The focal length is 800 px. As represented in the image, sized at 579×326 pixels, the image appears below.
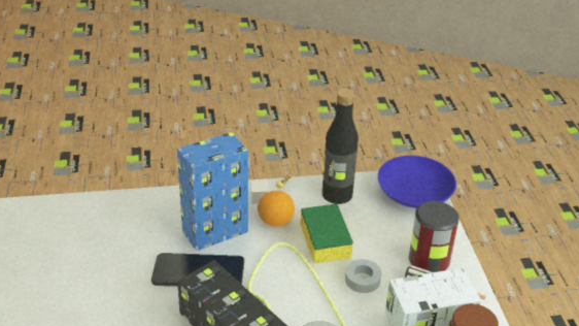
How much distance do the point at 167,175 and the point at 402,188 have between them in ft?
5.054

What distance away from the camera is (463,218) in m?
2.798

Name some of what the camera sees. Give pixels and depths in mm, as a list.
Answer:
- bottle [340, 152]: 1439 mm
- can [433, 236]: 1316 mm
- bowl [416, 181]: 1569 mm
- box [213, 190]: 1345 mm

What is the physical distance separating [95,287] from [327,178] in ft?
1.471

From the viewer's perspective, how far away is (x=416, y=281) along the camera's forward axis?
4.110 feet

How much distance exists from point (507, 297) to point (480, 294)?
1262mm

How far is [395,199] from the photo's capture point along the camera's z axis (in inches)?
58.30

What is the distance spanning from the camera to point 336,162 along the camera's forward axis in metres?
1.455

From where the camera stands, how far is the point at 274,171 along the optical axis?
297.8 centimetres

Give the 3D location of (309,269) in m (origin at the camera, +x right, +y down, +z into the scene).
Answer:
(0.035, 0.182, 1.372)

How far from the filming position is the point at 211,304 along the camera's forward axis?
1.212 m

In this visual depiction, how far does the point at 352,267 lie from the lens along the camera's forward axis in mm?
1356

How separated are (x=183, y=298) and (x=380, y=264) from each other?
1.142 ft

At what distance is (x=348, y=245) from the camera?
1.377 metres

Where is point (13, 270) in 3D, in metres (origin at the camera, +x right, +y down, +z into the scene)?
(-0.451, 0.176, 1.362)
